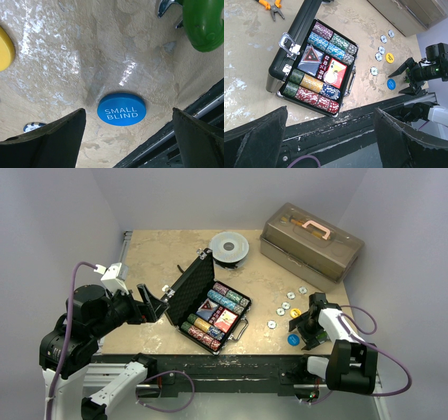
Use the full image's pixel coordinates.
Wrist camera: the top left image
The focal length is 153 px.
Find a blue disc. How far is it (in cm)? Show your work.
Position in the image: (121, 109)
Edges: (97, 109), (146, 109)
Span in pixels = 146 - 97 = 49 px
Actual span: about 4.9 cm
Depth = focal length * actual span / span in pixels = 153 * 4.9 / 49 = 15.3 cm
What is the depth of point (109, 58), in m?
0.115
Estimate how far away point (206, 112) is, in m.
0.177
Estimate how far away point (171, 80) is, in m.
0.133
